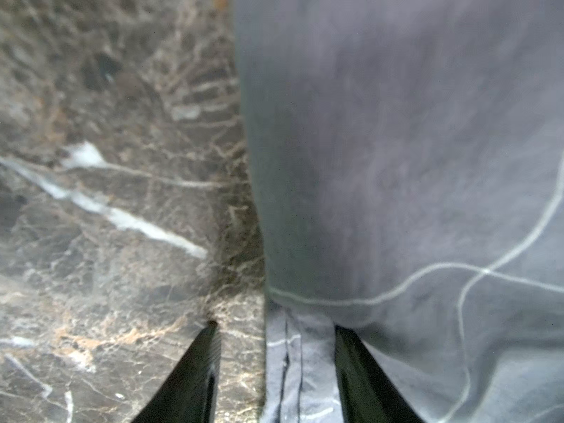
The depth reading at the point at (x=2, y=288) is 3.4 inches.
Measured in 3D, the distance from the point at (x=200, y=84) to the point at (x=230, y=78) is 0.3 inches.
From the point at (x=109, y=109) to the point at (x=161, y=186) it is 0.8 inches.
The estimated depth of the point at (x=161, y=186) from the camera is 2.6 inches.
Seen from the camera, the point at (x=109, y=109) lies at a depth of 2.2 inches.
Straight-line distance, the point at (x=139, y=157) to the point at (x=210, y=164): 0.7 inches.
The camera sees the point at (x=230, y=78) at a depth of 2.1 inches.
